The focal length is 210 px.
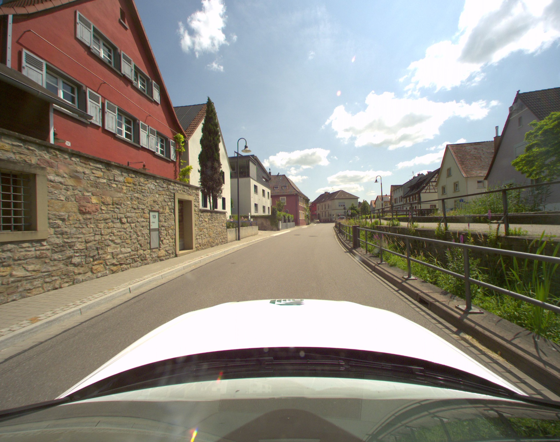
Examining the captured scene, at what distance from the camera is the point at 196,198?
31.4 ft

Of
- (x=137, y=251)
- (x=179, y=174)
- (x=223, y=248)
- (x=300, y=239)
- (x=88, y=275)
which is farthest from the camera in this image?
(x=300, y=239)

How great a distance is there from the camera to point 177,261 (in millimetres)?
7040

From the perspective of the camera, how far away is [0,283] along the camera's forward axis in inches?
137

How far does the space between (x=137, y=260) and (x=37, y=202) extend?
9.05ft

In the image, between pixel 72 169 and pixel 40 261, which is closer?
pixel 40 261

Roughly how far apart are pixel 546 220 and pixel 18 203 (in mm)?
12596

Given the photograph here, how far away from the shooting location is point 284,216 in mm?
33086

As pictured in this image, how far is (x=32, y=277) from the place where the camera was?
3.88 metres

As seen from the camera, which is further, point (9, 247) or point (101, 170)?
point (101, 170)

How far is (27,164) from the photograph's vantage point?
12.6 ft

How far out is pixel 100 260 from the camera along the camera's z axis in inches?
203

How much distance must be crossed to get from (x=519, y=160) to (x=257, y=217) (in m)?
23.3

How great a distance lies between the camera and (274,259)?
7.94m

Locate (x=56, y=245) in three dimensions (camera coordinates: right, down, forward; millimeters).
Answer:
(-4634, 516, 4265)

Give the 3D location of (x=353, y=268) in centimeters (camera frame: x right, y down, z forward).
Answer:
(217, 149, 653)

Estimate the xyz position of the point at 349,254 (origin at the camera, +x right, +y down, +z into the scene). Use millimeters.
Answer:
(2811, 1488, 8964)

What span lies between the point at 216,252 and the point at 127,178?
439cm

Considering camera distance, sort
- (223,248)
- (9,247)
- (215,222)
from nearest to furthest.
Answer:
(9,247)
(223,248)
(215,222)

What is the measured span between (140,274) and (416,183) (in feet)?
193

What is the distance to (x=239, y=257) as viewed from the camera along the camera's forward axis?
8423mm

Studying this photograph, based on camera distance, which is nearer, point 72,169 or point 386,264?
point 72,169

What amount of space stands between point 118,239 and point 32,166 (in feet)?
7.65
